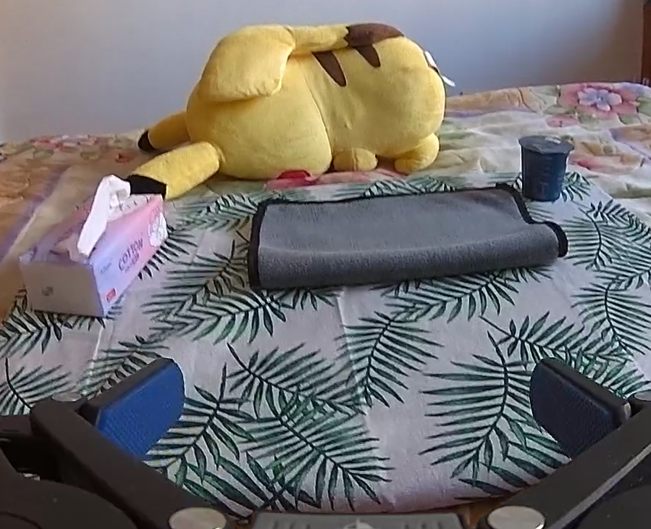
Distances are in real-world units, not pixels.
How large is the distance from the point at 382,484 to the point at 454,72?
1.708 meters

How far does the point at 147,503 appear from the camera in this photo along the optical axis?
0.066 metres

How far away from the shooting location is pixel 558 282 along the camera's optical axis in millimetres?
453

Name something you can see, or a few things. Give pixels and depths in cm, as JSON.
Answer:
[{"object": "pink tissue box", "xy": [95, 255], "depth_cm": 43.5}, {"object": "dark blue cup", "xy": [542, 168], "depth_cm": 59.1}, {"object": "yellow plush toy", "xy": [313, 106], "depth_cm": 74.2}, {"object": "palm-leaf cloth", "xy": [342, 338], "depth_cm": 40.6}]

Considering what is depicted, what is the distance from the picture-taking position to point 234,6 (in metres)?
1.595

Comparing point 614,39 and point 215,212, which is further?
point 614,39

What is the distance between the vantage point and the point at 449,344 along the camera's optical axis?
391mm

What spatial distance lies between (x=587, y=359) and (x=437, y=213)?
259 mm

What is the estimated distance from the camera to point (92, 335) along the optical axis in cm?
42.8

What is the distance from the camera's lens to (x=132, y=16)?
1578mm

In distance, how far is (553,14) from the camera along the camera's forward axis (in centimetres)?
163.5

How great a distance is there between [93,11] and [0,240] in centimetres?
130.6

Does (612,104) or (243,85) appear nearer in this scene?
(243,85)

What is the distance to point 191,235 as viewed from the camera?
577 mm

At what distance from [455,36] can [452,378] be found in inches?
63.40

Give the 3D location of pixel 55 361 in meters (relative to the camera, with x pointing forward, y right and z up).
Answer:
(0.395, -0.220, -0.081)

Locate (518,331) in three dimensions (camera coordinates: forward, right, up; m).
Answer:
(0.397, 0.149, -0.053)

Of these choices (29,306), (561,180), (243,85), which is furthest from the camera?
(243,85)
